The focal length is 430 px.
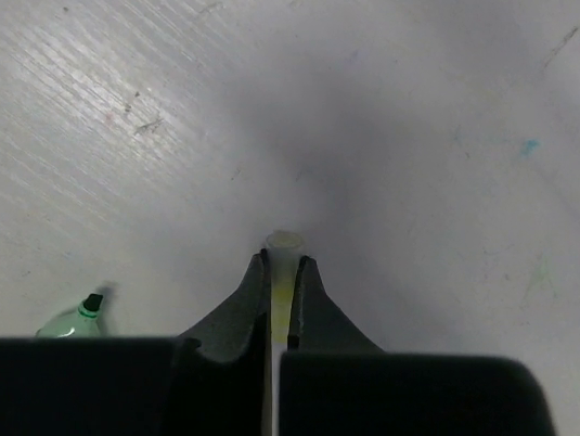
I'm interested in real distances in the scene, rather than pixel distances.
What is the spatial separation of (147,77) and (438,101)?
0.091m

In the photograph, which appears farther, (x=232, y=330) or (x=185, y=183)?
(x=185, y=183)

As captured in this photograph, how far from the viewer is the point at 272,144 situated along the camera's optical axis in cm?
13.8

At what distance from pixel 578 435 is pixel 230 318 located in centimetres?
20.9

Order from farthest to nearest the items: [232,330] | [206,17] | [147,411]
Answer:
[206,17] > [232,330] > [147,411]

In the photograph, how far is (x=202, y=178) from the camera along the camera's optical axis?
0.141 m

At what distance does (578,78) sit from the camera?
0.442 feet

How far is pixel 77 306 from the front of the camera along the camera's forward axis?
0.158 m

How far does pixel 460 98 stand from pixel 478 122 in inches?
0.43

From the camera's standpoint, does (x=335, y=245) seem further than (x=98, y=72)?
Yes

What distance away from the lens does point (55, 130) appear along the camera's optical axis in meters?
0.133

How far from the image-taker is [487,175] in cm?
14.6

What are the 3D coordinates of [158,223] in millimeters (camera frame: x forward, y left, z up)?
(147, 45, -2)

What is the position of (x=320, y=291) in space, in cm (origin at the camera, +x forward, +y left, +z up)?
(10.9, -0.8, -1.9)

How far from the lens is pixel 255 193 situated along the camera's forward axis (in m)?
0.144

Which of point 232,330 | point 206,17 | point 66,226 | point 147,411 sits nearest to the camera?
point 147,411

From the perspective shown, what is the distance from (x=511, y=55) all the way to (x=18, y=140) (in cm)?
15.7

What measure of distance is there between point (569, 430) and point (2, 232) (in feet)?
0.849

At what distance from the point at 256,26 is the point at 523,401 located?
0.392ft

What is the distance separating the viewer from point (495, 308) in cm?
16.9

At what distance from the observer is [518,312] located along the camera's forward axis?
0.171m

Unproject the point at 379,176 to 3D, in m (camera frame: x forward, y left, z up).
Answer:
(0.144, -0.031, 0.014)
